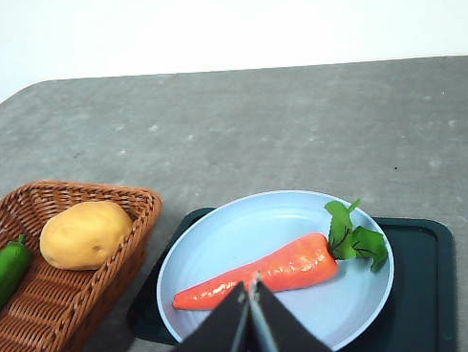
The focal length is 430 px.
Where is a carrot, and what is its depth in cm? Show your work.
Position in the image: (302, 263)
Edge pixels: (197, 284), (366, 228)
Size in the image = sqrt((366 - 197)^2 + (284 - 228)^2) = 178 px
Real size ≈ 14.5 cm
Distance from the camera = focal length * real size / size in the image = 430 * 14.5 / 178 = 35.0 cm
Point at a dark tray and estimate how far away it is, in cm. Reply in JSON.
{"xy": [410, 340], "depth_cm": 31.2}
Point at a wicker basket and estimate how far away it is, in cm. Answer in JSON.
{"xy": [0, 351], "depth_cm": 37.5}
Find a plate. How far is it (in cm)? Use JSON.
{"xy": [244, 230], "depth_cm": 42.1}
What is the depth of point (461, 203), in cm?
40.9
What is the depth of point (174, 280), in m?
0.38
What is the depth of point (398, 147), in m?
0.50
